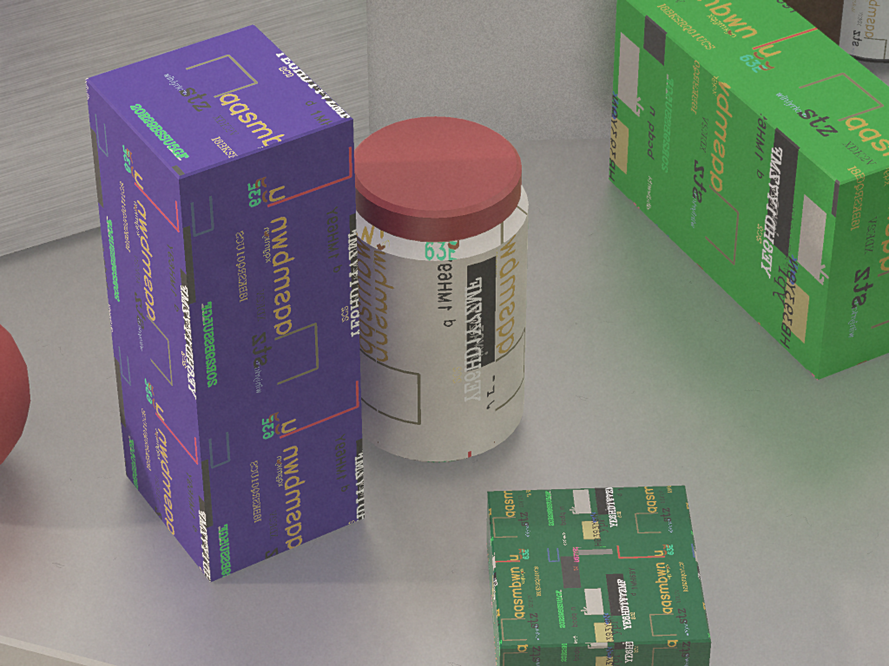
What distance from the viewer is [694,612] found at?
3.198ft

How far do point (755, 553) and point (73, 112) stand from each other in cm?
35.7

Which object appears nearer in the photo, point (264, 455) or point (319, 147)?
point (319, 147)

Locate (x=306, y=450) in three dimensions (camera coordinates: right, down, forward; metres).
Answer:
(-0.052, 0.045, 1.017)

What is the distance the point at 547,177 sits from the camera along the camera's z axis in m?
1.237

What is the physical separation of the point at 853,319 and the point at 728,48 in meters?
0.128

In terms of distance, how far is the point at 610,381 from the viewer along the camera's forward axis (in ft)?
3.682

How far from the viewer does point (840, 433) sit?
109.7 cm

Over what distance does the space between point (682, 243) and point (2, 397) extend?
0.323 meters

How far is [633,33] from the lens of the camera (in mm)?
1170

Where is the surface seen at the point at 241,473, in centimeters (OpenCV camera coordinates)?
(-7.6, 5.3, 100.4)

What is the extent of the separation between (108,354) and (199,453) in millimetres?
163

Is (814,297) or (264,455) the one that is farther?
(814,297)

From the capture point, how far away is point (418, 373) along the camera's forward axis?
104.6 cm

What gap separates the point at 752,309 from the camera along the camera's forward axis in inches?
45.37

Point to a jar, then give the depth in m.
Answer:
(440,288), 1.019 m

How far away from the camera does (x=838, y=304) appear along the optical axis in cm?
110.0

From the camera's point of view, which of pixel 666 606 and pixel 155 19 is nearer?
pixel 666 606
